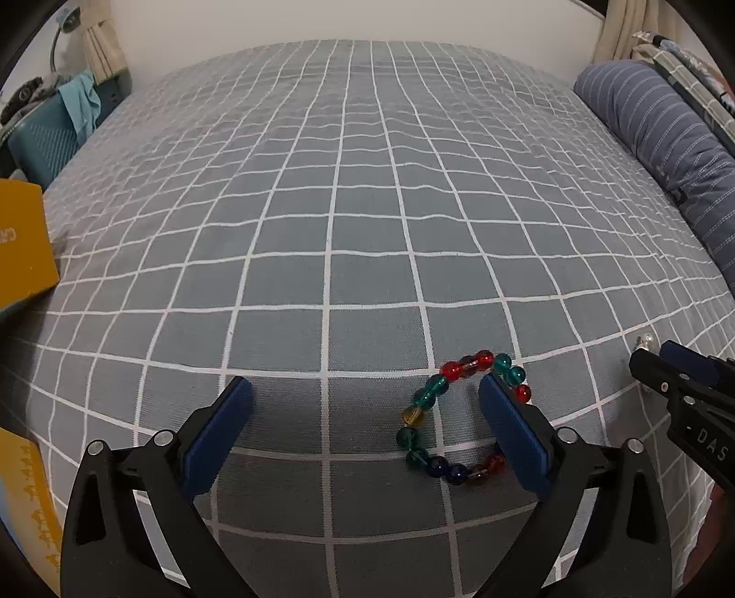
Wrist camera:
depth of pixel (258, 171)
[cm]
22.5 centimetres

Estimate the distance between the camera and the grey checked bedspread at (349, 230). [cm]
17.7 centimetres

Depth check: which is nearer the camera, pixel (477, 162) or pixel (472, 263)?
pixel (472, 263)

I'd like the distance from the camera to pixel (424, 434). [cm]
10.8 centimetres

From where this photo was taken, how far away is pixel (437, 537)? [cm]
8.1 centimetres

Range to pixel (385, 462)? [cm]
10.1 centimetres

